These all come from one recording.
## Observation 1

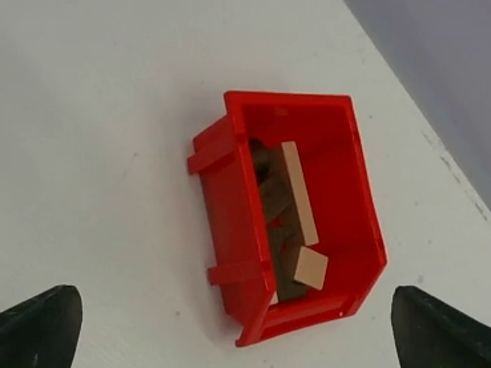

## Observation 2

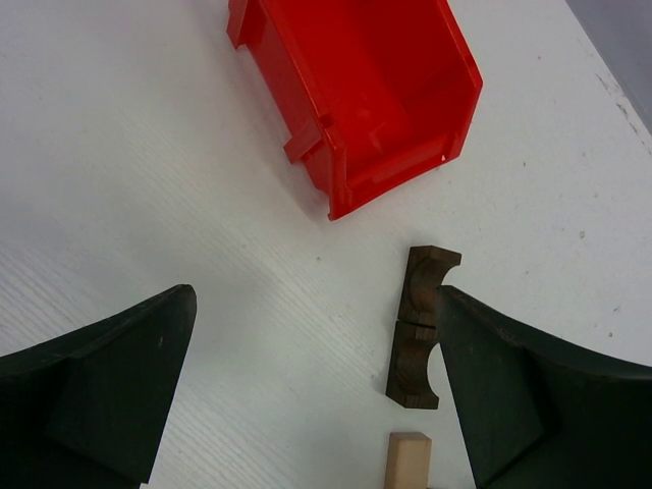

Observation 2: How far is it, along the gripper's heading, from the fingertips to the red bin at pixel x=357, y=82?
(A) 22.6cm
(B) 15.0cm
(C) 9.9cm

(A) 22.6cm

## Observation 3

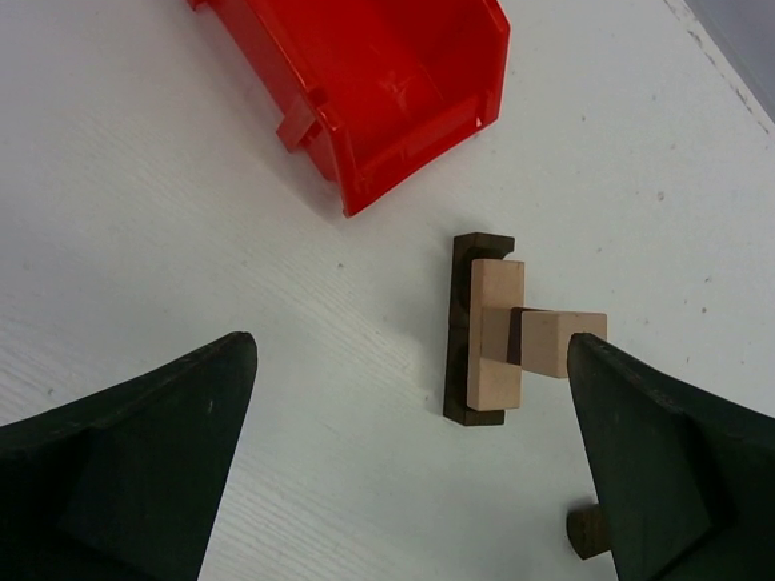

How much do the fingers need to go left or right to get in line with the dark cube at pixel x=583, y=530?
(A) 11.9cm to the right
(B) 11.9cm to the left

(A) 11.9cm to the right

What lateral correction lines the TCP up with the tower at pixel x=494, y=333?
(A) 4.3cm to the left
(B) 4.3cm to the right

(B) 4.3cm to the right

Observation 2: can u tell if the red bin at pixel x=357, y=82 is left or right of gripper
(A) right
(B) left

(A) right

